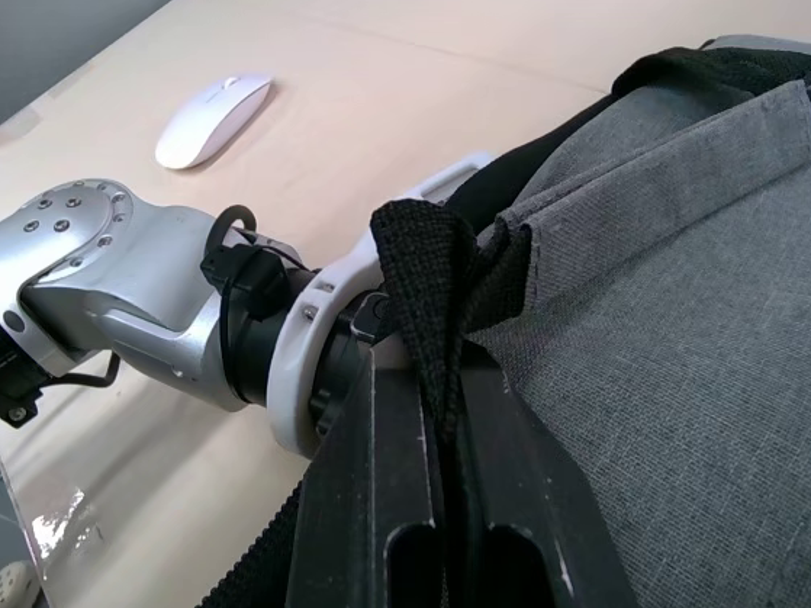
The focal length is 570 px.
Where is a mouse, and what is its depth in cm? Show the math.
Pixel: (213, 119)
Endpoints: (163, 166), (255, 74)
Apparent size = sqrt((255 - 163)^2 + (166 - 74)^2) = 130 px
Real size ≈ 11.0 cm
Depth = focal length * real size / apparent size = 570 * 11.0 / 130 = 48.2 cm
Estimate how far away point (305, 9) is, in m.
0.538
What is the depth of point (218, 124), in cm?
43.6
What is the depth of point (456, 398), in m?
0.073
